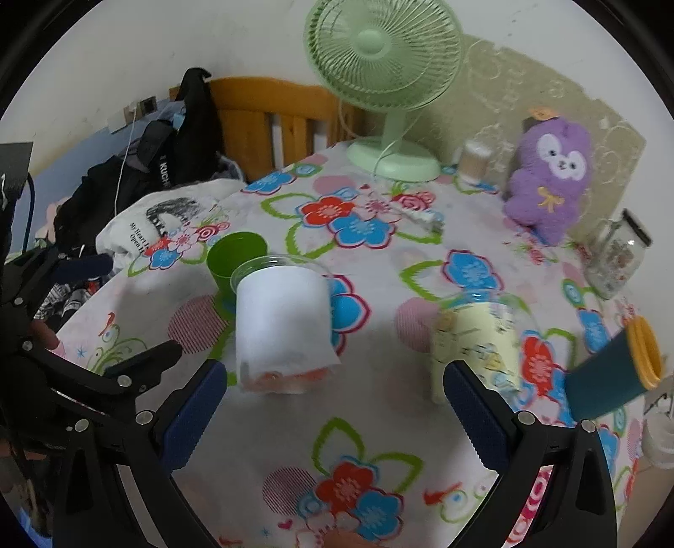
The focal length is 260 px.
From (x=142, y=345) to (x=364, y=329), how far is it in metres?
0.20

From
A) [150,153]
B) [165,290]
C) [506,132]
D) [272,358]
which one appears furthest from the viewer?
[150,153]

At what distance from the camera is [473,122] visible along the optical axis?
0.36 metres

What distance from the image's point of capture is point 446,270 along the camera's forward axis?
0.26m

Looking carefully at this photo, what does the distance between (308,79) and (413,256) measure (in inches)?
21.22

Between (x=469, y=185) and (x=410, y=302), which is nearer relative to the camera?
(x=410, y=302)

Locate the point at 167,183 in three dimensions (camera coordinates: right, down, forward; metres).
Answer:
(-0.534, -0.332, 0.647)

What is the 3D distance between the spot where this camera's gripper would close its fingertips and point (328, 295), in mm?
56

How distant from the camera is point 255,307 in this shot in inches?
5.86

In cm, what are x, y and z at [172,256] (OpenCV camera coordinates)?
(-18.7, -3.6, 25.4)

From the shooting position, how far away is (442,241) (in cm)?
28.9

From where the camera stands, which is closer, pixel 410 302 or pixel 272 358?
pixel 272 358

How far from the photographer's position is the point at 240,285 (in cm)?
16.4

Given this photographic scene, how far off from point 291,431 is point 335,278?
14.2 centimetres

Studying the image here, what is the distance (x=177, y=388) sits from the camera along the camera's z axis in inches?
6.56

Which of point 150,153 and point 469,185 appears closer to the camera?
point 469,185

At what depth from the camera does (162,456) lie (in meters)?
0.05

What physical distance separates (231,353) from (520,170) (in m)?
0.47

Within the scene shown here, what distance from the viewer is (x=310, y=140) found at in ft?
1.96

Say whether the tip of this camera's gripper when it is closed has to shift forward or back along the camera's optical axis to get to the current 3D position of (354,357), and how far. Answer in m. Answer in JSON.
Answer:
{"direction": "forward", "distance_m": 0.067}

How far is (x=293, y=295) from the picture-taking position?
0.15 m

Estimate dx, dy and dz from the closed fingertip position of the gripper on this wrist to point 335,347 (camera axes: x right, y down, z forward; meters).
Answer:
(-0.001, 0.011, 0.071)

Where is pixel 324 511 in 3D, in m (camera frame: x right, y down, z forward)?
(-0.007, 0.145, 0.122)

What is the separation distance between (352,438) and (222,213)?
11.60 inches

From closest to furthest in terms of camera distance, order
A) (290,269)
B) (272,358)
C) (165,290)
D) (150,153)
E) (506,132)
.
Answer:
(272,358) → (290,269) → (165,290) → (506,132) → (150,153)

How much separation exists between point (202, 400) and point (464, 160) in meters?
0.50

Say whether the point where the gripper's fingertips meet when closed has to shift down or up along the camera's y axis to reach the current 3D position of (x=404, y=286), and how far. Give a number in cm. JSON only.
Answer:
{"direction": "up", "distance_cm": 3.8}
